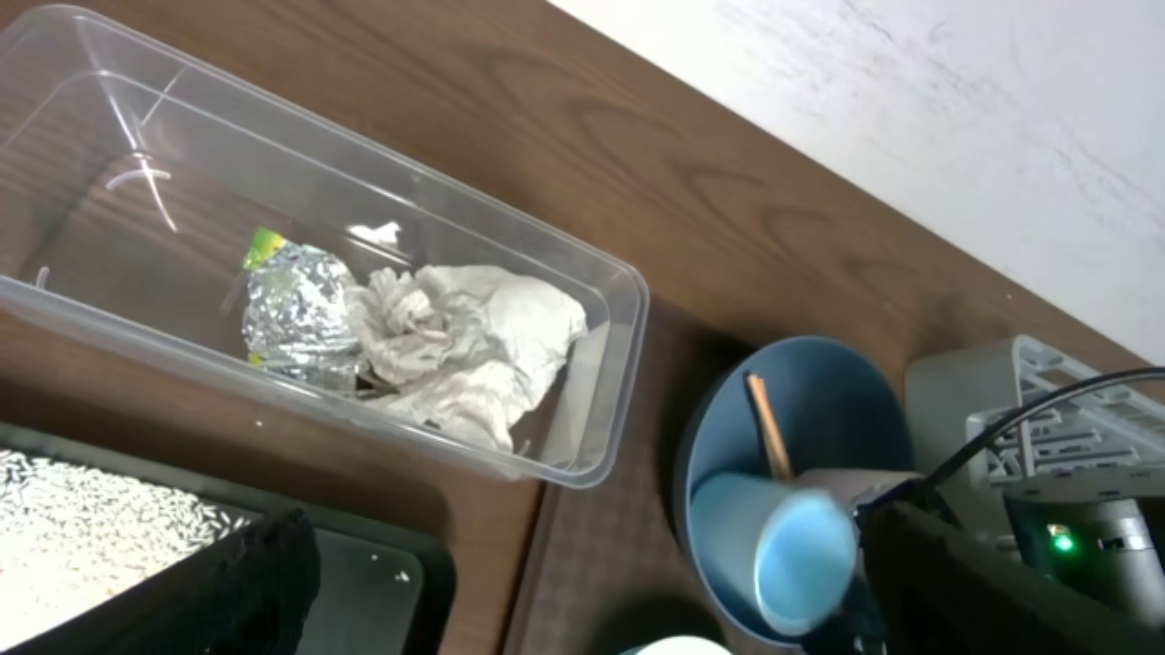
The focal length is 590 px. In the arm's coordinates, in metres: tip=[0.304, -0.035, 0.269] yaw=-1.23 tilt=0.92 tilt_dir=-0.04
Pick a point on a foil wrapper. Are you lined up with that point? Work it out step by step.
Foil wrapper: at (297, 333)
Where the gripper would land, going straight down: (367, 552)
Gap right in the picture ≈ -0.056 m
Gap up in the picture ≈ 0.112 m
Picture right, in the arm's axes = (cos(yaw), sin(yaw)) = (cos(-1.23), sin(-1.23)) = (0.334, -0.942)
Picture up, in the arm's axes = (-sin(yaw), cos(yaw)) = (0.942, 0.334)
Move = gap right * picture right + gap up * picture up = -0.056 * (0.334, -0.942) + 0.112 * (0.942, 0.334) = (0.087, 0.090) m
Goal = tip + move = (0.304, -0.035) + (0.087, 0.090) = (0.391, 0.055) m
Length of the move = sqrt(0.087^2 + 0.090^2) = 0.125 m
Lined up (within 0.02 m)? 0.125 >= 0.02, so no
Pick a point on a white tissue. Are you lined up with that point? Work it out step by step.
White tissue: at (466, 330)
Where the gripper would land, going straight down: (367, 552)
Gap right in the picture ≈ 0.035 m
Gap up in the picture ≈ 0.126 m
Picture right, in the arm's axes = (cos(yaw), sin(yaw)) = (cos(-1.23), sin(-1.23)) = (0.334, -0.942)
Picture up, in the arm's axes = (-sin(yaw), cos(yaw)) = (0.942, 0.334)
Move = gap right * picture right + gap up * picture up = 0.035 * (0.334, -0.942) + 0.126 * (0.942, 0.334) = (0.130, 0.009) m
Goal = tip + move = (0.304, -0.035) + (0.130, 0.009) = (0.434, -0.026) m
Length of the move = sqrt(0.130^2 + 0.009^2) = 0.130 m
Lined up (within 0.02 m)? 0.130 >= 0.02, so no
